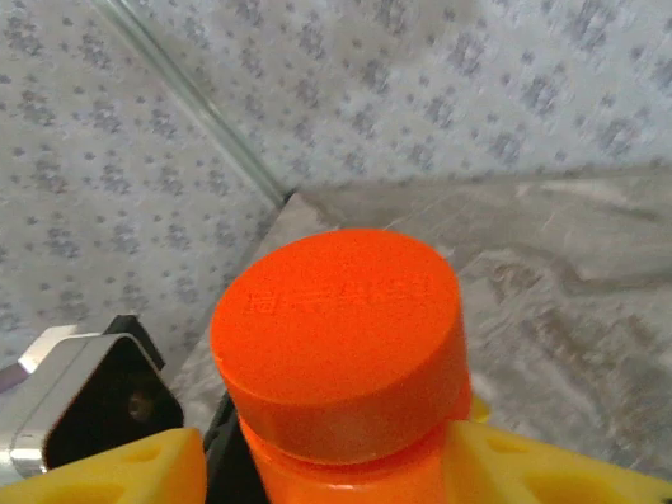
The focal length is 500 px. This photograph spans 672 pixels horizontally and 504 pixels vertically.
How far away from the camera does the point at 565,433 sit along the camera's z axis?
1.290ft

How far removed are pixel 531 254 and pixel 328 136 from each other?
0.342 m

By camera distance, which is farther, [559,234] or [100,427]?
[559,234]

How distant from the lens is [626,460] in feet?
1.182

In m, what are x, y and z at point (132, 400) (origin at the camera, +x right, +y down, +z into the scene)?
(-0.056, 0.041, 0.133)

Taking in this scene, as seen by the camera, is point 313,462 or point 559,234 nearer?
point 313,462

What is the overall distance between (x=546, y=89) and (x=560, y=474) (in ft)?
1.667

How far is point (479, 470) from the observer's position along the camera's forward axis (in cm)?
7.4

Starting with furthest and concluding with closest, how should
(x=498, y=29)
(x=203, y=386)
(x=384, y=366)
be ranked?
1. (x=203, y=386)
2. (x=498, y=29)
3. (x=384, y=366)

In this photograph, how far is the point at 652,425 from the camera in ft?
1.202

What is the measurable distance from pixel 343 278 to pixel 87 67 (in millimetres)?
707

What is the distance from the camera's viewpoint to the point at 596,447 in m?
0.376

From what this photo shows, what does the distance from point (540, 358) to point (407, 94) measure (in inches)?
13.13

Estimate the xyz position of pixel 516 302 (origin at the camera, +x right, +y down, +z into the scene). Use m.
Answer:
(0.177, 0.050, 0.492)

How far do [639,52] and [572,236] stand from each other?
17.3cm

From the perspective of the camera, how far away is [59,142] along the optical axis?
641mm

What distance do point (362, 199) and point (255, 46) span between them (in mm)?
258

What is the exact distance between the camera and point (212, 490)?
14.9cm

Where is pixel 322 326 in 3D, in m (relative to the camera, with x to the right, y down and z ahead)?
(-0.003, 0.013, 0.088)

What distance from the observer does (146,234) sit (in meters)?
0.736

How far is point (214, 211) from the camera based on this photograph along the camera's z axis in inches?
32.34

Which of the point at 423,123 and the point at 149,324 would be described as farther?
the point at 149,324

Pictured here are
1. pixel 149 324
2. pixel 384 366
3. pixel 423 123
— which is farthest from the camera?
pixel 149 324
